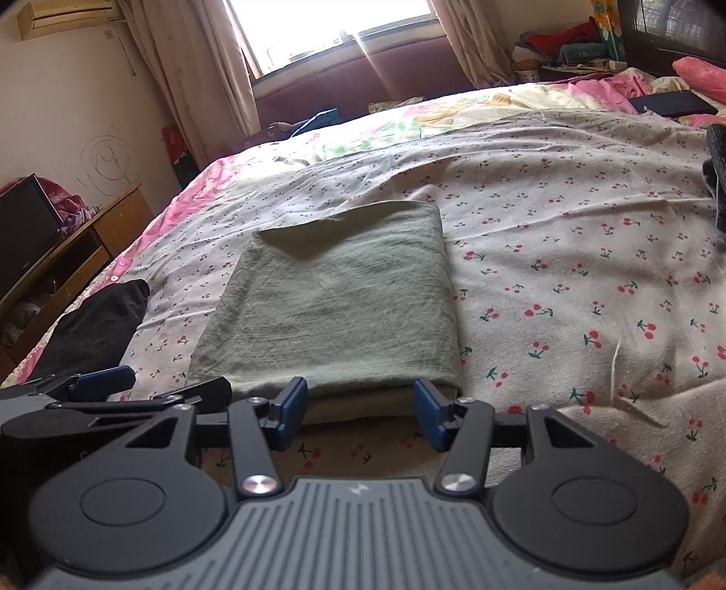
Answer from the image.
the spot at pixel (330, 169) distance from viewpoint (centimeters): 58.5
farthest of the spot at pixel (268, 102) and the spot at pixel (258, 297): spot at pixel (268, 102)
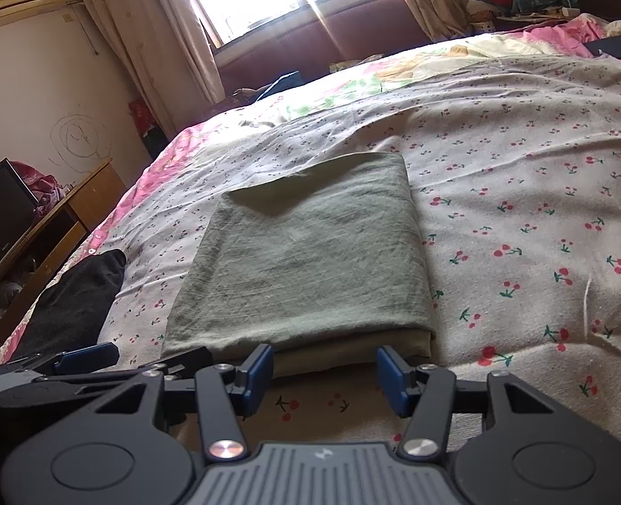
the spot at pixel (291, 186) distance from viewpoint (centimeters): 32.9
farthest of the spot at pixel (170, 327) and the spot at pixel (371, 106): spot at pixel (371, 106)
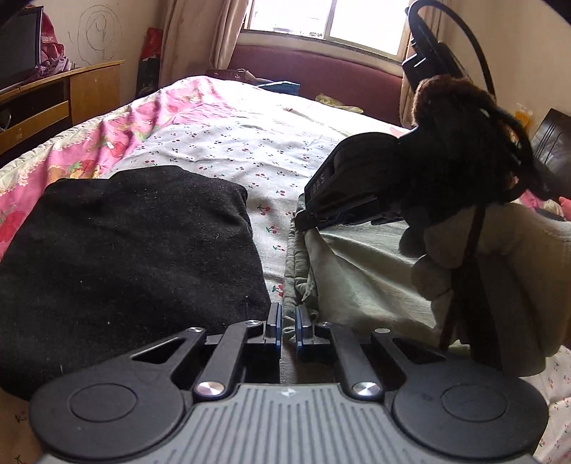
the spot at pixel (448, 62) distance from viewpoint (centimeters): 10.0
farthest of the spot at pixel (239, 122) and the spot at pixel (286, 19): spot at pixel (286, 19)
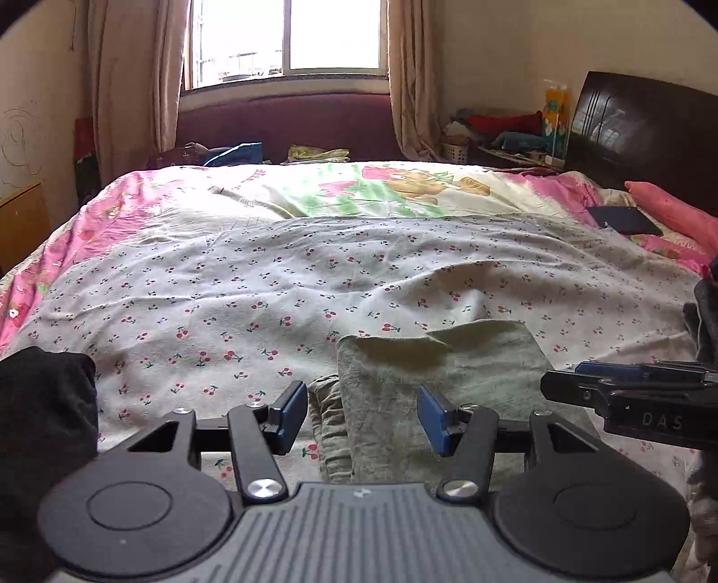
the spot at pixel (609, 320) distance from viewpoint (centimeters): 35.2
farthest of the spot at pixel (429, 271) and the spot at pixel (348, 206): spot at pixel (348, 206)
